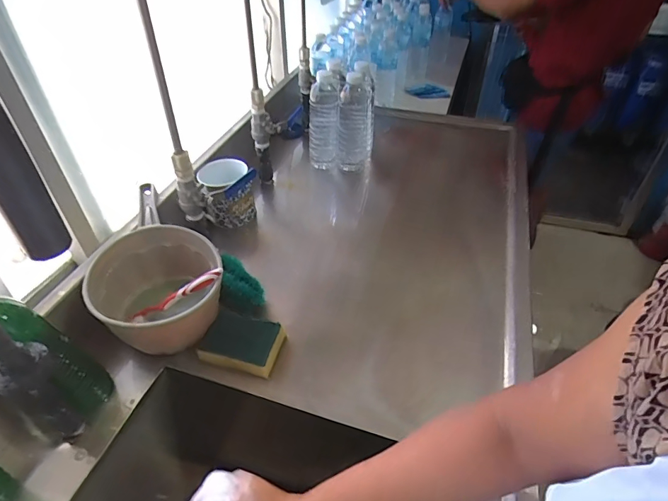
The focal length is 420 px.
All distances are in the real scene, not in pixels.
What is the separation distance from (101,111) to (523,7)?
52.43 inches

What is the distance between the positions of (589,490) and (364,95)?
78.4 cm

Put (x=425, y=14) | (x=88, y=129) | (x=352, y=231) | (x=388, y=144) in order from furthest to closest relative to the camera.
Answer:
(x=425, y=14) → (x=388, y=144) → (x=352, y=231) → (x=88, y=129)

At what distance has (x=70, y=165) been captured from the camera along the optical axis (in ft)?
2.036

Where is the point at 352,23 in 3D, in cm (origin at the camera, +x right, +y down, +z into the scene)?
(6.3, -79.3, 145.6)

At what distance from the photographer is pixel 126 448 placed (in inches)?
28.47

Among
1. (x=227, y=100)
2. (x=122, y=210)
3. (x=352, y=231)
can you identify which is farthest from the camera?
(x=352, y=231)

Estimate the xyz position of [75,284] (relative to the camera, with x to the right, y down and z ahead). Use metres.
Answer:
(-0.338, 0.045, 0.544)

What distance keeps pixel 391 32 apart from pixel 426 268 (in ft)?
2.718

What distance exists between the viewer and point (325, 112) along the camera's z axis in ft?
2.851

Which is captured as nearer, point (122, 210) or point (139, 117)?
point (139, 117)

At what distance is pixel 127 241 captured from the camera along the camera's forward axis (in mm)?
597

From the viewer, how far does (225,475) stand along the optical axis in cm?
39.2

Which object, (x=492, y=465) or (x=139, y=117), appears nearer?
(x=492, y=465)

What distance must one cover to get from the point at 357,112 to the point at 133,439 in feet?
2.469

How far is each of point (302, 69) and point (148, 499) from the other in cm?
93.5

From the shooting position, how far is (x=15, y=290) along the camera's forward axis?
63.3 centimetres

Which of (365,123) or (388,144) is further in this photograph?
(388,144)

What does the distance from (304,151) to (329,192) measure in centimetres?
23.4

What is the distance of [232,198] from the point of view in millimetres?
732

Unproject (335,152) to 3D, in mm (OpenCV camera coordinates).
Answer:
(2, -215, 913)

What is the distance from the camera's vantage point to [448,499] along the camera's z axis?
0.366m

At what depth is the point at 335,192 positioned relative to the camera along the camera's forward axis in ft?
3.102
